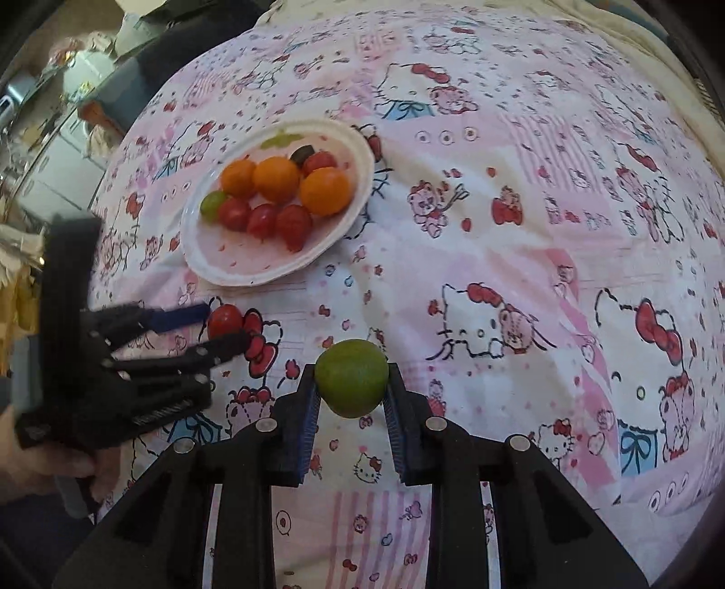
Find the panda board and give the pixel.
not visible
Looking at this photo, is the white plate farther from the camera than the point at 427,384?
yes
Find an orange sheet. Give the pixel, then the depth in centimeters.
not found
The point at 401,464 from the pink patterned sheet at 521,227, distance? [centimeters]
18.2 cm
